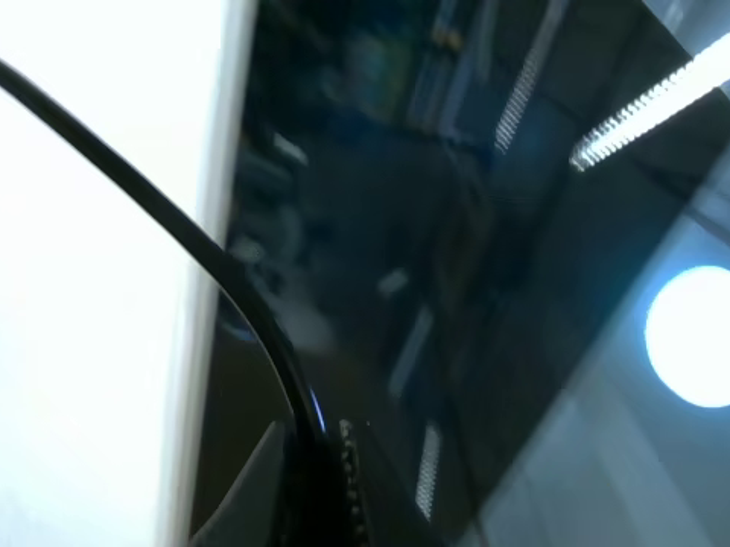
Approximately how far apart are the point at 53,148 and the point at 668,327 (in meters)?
2.100

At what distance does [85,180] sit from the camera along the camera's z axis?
401 millimetres

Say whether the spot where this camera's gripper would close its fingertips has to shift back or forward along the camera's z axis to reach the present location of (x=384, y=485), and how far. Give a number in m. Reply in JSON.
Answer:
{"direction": "back", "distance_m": 0.026}

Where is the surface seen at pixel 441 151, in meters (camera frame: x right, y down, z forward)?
(0.238, -0.386, 1.587)

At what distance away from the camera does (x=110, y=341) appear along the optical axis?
0.495 m

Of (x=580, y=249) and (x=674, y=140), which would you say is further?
(x=580, y=249)

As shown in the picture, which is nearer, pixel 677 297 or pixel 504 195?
pixel 504 195

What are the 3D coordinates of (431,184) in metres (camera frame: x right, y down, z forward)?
(0.211, -0.290, 1.640)

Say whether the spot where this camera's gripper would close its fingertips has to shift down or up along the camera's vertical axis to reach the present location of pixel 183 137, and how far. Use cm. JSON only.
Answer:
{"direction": "up", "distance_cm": 14.4}

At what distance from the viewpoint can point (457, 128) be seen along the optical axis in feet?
5.099

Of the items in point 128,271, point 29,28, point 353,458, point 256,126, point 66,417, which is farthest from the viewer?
point 256,126

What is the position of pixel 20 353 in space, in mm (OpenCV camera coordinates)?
(-373, 87, 500)

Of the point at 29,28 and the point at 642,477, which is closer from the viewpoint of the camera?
the point at 29,28

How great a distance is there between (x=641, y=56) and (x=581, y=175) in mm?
367

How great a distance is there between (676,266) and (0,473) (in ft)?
6.997

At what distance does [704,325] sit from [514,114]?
104.1 cm

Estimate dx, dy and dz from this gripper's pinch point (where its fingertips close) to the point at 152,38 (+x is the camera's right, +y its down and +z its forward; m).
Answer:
(-0.146, -0.206, 0.252)

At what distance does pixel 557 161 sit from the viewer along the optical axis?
1639mm

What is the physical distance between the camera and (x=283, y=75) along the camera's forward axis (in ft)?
4.673

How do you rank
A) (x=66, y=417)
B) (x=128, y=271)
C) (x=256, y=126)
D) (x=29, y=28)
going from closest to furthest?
(x=29, y=28) → (x=128, y=271) → (x=66, y=417) → (x=256, y=126)

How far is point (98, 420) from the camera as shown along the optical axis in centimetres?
56.1

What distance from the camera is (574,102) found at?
1550 millimetres

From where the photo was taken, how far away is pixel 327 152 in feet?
5.086

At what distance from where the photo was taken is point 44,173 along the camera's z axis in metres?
0.395

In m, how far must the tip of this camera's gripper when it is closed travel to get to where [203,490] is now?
0.732

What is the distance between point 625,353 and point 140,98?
2153 millimetres

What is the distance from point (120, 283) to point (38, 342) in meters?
0.132
